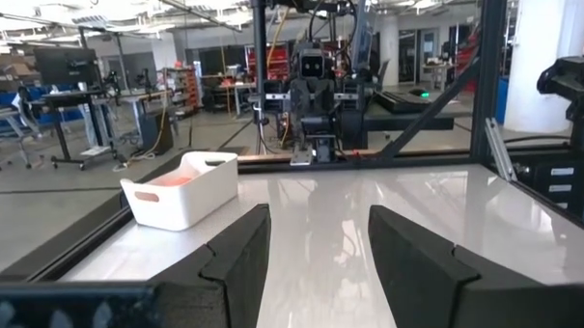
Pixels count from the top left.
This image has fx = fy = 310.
Find the difference in distance from the camera, point <191, 187> versus point <433, 278>. In cm, please.
45.9
Could you work out the distance between point <28, 32> and point <433, 278> (cm)?
602.7
Hey, which is nearer the camera, point <228, 254> or point <28, 32>?
point <228, 254>
What's the camera's distance to point <243, 275> (cm)?
6.9
Point <415, 47> is how far from point <243, 275> (cm)?
459.7
